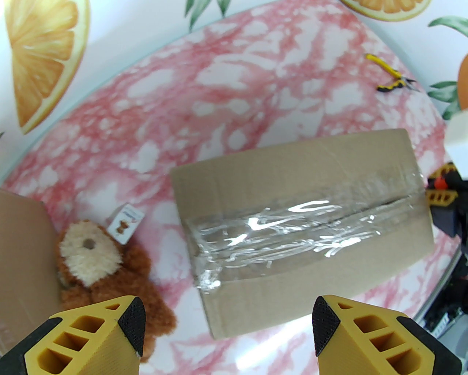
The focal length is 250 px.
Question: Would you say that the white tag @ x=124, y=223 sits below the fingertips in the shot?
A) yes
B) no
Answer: B

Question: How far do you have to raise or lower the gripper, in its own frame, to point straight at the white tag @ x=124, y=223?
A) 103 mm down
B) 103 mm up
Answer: A

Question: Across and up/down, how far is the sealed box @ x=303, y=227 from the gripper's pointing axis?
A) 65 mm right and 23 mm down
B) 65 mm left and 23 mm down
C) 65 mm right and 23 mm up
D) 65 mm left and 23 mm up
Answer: A

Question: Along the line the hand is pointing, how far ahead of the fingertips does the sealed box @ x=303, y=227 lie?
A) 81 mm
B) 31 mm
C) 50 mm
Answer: A

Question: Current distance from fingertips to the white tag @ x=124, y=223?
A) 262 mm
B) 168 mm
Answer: A

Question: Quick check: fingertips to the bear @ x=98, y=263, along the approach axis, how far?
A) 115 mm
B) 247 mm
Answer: A

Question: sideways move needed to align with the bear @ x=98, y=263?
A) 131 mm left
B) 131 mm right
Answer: A

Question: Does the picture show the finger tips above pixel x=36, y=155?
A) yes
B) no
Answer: B

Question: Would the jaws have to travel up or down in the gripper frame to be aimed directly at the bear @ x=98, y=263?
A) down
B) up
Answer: A

